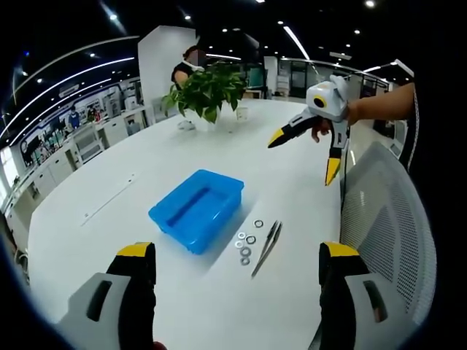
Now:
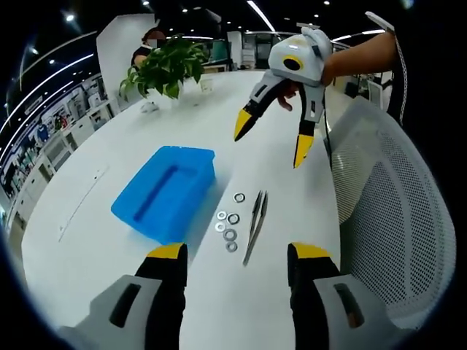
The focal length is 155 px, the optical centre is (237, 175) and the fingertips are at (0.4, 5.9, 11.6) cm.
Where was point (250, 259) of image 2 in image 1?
[257, 274]
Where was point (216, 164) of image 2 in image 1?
[243, 194]
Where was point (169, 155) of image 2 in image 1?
[204, 178]
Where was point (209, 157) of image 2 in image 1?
[239, 186]
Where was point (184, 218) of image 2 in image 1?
[212, 233]
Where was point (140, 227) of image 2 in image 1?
[172, 233]
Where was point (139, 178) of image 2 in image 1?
[177, 192]
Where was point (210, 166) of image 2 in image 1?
[238, 194]
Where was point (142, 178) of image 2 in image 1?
[179, 192]
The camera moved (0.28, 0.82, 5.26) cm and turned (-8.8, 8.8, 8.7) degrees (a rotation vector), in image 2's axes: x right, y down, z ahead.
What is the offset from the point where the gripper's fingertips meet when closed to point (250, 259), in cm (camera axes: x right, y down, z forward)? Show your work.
Same point in image 1: (257, 274)
Lens distortion: too large to triangulate
Depth by eye ~ 17.6 cm
Right of the camera ~ 1.7 cm
Down from the camera ~ 10.7 cm
Offset = (right, down, depth) - fingertips = (1.7, 10.7, 17.6) - (0.4, 5.9, 11.6) = (1.3, 4.8, 6.0) cm
Between the fingers? no
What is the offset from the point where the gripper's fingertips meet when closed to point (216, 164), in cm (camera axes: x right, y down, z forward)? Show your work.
Same point in image 1: (243, 194)
Lens distortion: small
Corrected for the turn = (243, 194) rotated by (8.8, -8.8, -8.7) degrees = (220, 171)
Shift in y = 171 - 164 = 7 px, too small to triangulate
Depth by eye ~ 31.2 cm
Right of the camera ~ -4.2 cm
Down from the camera ~ -2.4 cm
Offset = (right, down, depth) - fingertips = (-4.2, -2.4, 31.2) - (0.4, 5.9, 11.6) = (-4.6, -8.3, 19.6) cm
Between the fingers? no
